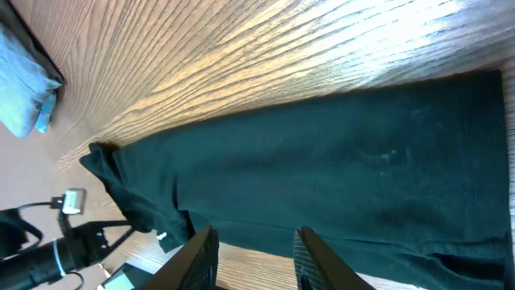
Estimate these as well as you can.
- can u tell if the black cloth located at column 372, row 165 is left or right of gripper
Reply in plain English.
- In this image, the black cloth located at column 372, row 165 sits on the gripper's right.
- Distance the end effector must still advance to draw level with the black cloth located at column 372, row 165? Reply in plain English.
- The forward offset of the black cloth located at column 372, row 165 from the gripper's fingertips along the gripper's pointing direction is 8.6 cm.
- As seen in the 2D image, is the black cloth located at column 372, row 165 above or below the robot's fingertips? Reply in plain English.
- The black cloth located at column 372, row 165 appears above the robot's fingertips in the 2D image.
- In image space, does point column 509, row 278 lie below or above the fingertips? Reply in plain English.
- In the camera image, point column 509, row 278 is below the fingertips.
